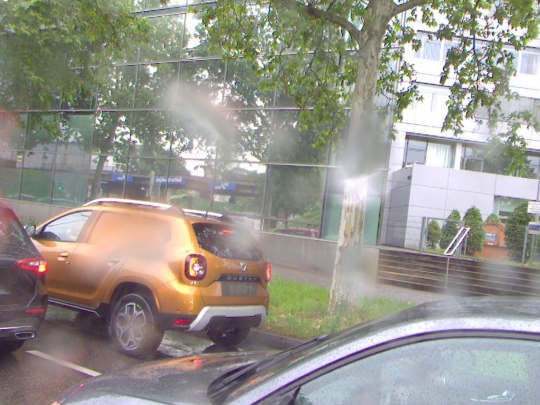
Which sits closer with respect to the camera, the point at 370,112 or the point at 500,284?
the point at 370,112

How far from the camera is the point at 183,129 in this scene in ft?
106

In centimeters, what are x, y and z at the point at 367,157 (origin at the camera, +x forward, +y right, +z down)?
(987, 166, -72)

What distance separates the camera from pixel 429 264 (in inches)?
756

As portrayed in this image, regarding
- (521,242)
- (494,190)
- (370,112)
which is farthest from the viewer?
(494,190)

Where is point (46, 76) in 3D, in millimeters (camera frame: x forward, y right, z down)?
(18993, -6841, -3694)

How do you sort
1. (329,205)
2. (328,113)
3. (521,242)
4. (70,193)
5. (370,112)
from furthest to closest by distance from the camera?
(70,193) > (521,242) > (329,205) > (328,113) > (370,112)

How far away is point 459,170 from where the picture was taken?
4375 centimetres

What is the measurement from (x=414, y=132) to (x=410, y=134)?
305 mm

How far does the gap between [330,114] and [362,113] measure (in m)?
2.37

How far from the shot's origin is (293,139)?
30.2 meters

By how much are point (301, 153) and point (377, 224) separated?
33.8 ft

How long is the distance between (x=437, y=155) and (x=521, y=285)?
2874 centimetres

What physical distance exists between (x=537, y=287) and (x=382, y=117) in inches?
304

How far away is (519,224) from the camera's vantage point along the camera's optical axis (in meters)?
22.5

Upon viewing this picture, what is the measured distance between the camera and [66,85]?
18.3 m

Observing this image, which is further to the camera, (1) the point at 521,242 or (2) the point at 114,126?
(2) the point at 114,126

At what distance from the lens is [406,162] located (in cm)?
4454

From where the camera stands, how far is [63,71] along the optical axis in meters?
18.5

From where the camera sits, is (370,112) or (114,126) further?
(114,126)

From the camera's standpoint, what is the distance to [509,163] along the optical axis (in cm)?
1162

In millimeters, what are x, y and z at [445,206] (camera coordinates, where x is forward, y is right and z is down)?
(37083, 11318, 285)

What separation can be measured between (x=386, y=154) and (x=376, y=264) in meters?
3.51
